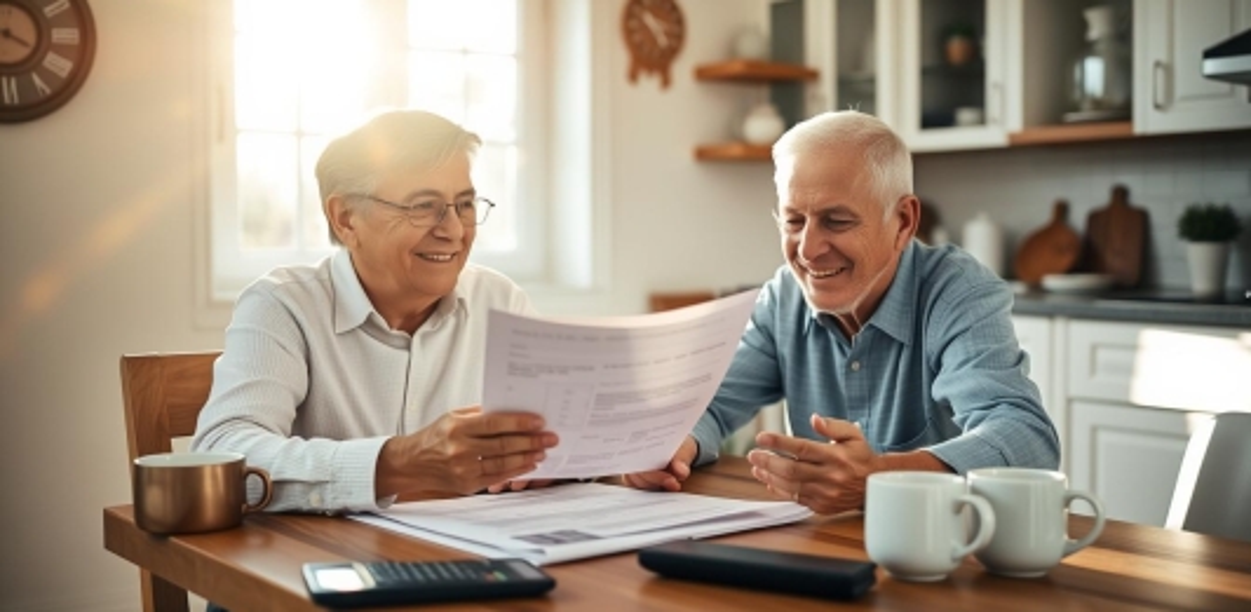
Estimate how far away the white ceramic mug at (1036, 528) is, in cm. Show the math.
Opposite edges: (967, 474), (1101, 531)
True size ≈ 13.2 cm
Size in the image = sqrt((1101 - 967)^2 + (531 - 474)^2) = 146 px
Focal length ≈ 1370 px
Distance from the camera = focal length * true size / size in the image = 1370 * 13.2 / 146 = 123.9 cm
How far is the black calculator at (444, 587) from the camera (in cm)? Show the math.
Opposite edges: (305, 585), (554, 580)
True size ≈ 21.1 cm
Size in the image = sqrt((554 - 305)^2 + (585 - 580)^2) = 249 px
Distance from the camera = focal length * true size / size in the image = 1370 * 21.1 / 249 = 116.1 cm
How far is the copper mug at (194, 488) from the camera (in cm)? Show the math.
Opposite edges: (133, 491), (272, 491)
True size ≈ 14.6 cm
Size in the image = 272 - 133 = 139 px
Distance from the camera = focal length * true size / size in the image = 1370 * 14.6 / 139 = 143.9 cm
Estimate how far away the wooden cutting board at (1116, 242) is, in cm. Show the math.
Opposite edges: (1123, 184), (1115, 283)
True size ≈ 29.4 cm
Size in the image = sqrt((1123 - 1115)^2 + (283 - 184)^2) = 99 px
Distance from the camera = focal length * true size / size in the image = 1370 * 29.4 / 99 = 406.8 cm
